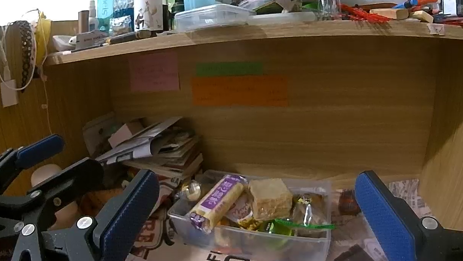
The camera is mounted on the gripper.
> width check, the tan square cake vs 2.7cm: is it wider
Yes.
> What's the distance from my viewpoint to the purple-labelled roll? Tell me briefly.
Approximately 33.2cm.
